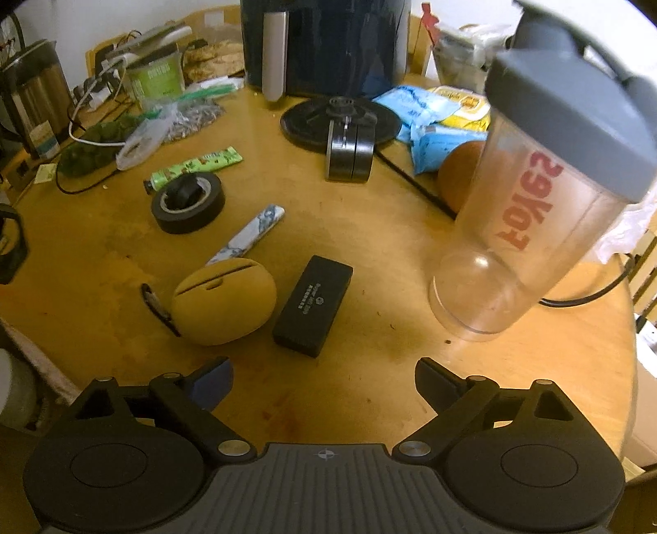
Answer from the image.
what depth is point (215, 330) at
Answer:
17.8 centimetres.
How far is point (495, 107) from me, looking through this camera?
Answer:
9.3 centimetres.
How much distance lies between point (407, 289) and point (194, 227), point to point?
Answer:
18.9 centimetres.
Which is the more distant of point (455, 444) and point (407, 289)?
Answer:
Point (407, 289).
